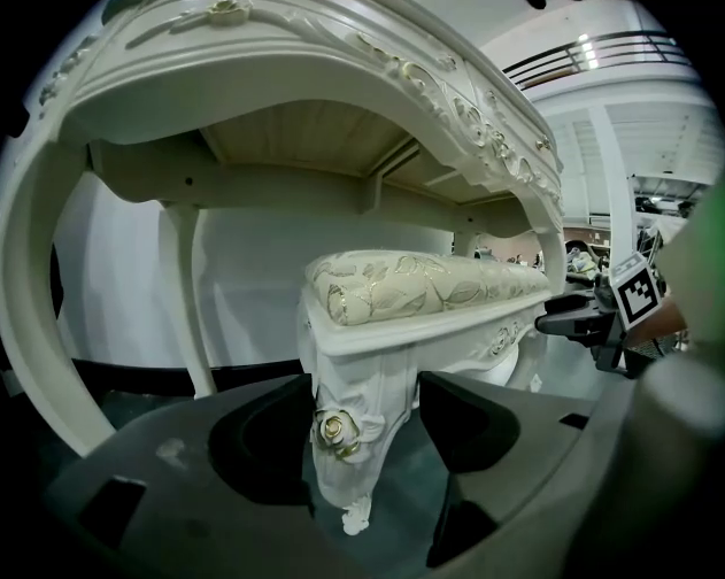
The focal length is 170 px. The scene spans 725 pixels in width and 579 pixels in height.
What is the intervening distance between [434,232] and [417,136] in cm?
55.3

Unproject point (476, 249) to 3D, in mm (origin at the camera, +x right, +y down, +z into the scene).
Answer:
(456, -161, 616)

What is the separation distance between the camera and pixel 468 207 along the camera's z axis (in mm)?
525

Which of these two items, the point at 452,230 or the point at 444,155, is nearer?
the point at 444,155

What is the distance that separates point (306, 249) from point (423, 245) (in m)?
0.413

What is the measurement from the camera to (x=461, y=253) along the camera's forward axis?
624mm

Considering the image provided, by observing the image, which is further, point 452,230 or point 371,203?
point 452,230

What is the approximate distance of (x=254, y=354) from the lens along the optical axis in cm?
45.9

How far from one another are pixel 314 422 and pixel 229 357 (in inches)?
20.79

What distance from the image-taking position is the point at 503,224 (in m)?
0.462

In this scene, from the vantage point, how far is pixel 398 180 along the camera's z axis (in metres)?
0.395

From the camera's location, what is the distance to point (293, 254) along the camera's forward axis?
451 millimetres

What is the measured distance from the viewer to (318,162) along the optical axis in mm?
316

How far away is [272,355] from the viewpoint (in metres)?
0.483

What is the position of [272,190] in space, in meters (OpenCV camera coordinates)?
(-0.198, -0.220, 0.332)

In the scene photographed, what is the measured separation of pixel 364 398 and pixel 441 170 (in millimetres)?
256

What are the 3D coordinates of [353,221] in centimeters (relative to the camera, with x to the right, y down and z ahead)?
(-2.7, -20.1, 49.2)

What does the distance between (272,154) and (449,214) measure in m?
0.550

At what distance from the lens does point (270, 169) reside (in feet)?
1.023

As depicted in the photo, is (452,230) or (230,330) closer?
(230,330)

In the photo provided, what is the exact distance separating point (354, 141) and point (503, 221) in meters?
0.524

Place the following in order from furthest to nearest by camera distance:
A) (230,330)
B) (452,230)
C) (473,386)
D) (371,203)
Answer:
(452,230) → (230,330) → (371,203) → (473,386)

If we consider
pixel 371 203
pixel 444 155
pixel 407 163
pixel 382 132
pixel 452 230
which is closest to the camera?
pixel 444 155
